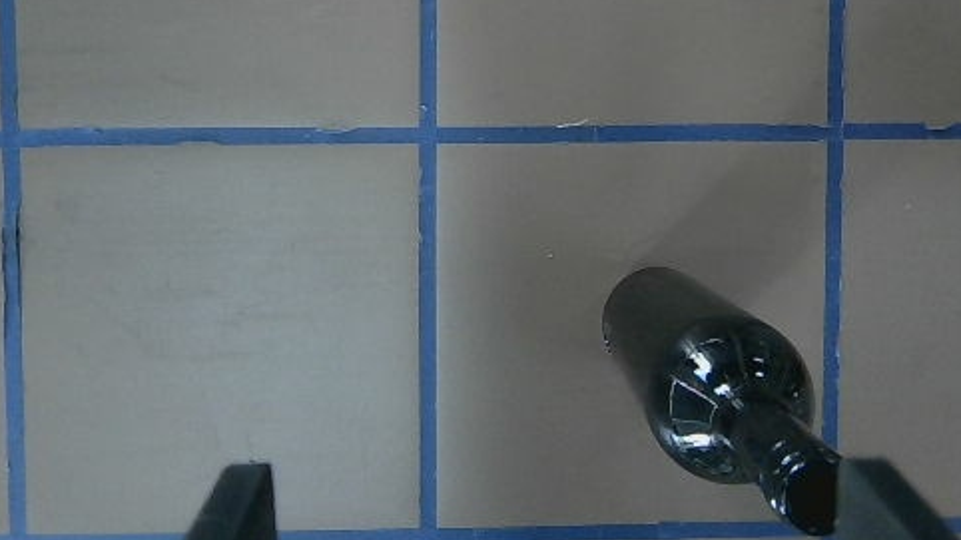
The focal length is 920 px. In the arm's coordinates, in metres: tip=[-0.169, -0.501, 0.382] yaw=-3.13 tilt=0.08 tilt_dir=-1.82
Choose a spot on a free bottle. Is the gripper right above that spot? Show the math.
Free bottle: at (712, 399)
Where the gripper would land: (486, 231)
Offset right in the picture: about 0.086 m
Offset up in the picture: about -0.050 m
Picture right, in the arm's axes = (cos(yaw), sin(yaw)) = (cos(-3.13), sin(-3.13)) = (-1.000, -0.012)
Picture up, in the arm's axes = (-sin(yaw), cos(yaw)) = (0.012, -1.000)
Move = offset right * picture right + offset up * picture up = 0.086 * (-1.000, -0.012) + (-0.050) * (0.012, -1.000) = (-0.087, 0.049) m
Target = tip + move = (-0.169, -0.501) + (-0.087, 0.049) = (-0.256, -0.452) m
Distance to move = sqrt((-0.087)^2 + 0.049^2) = 0.100 m
Lined up (within 0.02 m)? 0.100 >= 0.02, so no
